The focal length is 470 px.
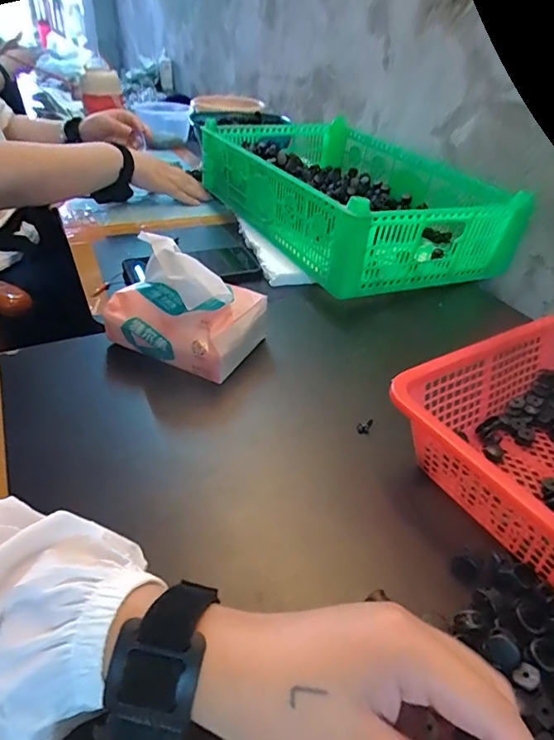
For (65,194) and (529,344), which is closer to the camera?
(529,344)

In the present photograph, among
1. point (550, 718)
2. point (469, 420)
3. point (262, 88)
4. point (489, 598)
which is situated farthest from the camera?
point (262, 88)

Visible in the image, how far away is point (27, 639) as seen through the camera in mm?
203

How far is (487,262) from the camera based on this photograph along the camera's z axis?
644mm

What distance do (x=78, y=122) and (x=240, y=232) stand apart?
48.8 cm

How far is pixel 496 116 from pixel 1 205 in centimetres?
71.2

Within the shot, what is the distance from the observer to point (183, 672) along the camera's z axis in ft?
0.612

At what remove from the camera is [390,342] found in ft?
1.725

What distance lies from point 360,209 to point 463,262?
202 mm

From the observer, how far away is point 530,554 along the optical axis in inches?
11.87

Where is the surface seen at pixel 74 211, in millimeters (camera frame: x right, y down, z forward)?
(-343, -267, 796)

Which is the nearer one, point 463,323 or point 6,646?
point 6,646

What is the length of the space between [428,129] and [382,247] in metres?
0.393

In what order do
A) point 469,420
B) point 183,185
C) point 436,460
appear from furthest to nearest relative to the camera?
point 183,185
point 469,420
point 436,460

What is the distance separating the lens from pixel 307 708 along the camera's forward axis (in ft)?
0.574

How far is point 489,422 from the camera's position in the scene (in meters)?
0.401

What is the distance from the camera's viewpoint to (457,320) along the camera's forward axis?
56.1 cm

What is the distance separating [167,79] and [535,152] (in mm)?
1785

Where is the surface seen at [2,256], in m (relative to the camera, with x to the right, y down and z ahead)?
(-0.497, -0.206, 0.853)

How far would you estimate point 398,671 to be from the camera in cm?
17.4

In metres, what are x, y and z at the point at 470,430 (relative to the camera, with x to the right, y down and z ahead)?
(0.164, 0.051, 0.401)

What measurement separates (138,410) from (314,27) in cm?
101.1
